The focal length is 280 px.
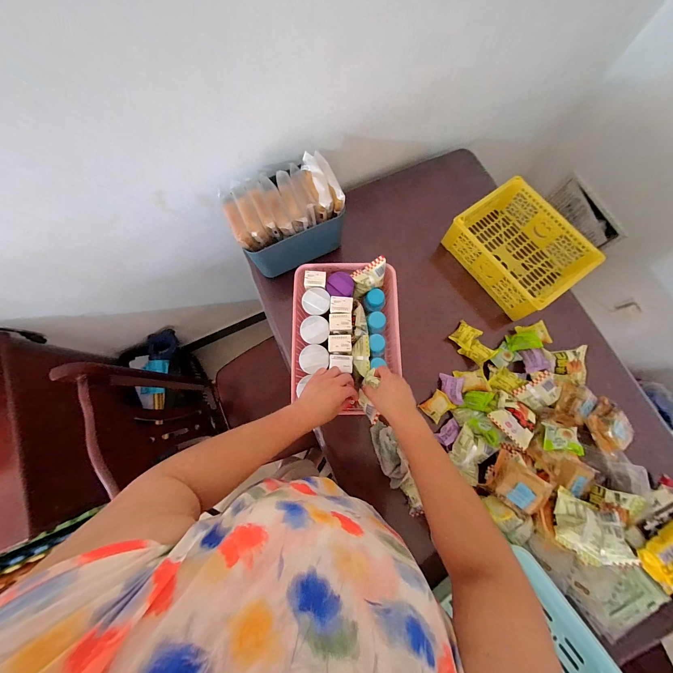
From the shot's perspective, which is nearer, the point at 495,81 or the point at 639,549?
the point at 639,549

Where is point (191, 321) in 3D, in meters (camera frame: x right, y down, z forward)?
(-0.669, -0.068, 1.308)

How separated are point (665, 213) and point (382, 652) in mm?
1438

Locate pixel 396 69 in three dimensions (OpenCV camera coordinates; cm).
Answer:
(14.2, -63.2, 67.0)

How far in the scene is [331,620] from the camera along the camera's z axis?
0.232 metres

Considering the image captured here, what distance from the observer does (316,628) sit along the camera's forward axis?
0.224 meters

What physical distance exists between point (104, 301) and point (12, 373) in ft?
1.143

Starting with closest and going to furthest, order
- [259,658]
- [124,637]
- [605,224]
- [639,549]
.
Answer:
[124,637]
[259,658]
[639,549]
[605,224]

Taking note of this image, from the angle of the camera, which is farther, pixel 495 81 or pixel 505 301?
pixel 495 81

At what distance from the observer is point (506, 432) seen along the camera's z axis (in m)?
0.602

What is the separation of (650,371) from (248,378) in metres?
1.536

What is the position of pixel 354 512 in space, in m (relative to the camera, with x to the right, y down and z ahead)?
(0.024, 0.236, 0.380)

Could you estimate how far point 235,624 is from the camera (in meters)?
0.196

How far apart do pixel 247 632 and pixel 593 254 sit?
0.902 m

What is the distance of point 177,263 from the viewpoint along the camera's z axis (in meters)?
1.076

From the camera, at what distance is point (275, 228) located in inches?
24.47

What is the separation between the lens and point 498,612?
0.290 meters

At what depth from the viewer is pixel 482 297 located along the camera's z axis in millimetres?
792

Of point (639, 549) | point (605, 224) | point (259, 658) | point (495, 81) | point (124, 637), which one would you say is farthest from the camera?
point (605, 224)

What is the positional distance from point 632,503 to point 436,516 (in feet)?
1.624

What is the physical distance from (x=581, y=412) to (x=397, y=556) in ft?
1.884

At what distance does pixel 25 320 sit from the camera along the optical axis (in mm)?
841

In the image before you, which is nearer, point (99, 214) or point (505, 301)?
point (505, 301)
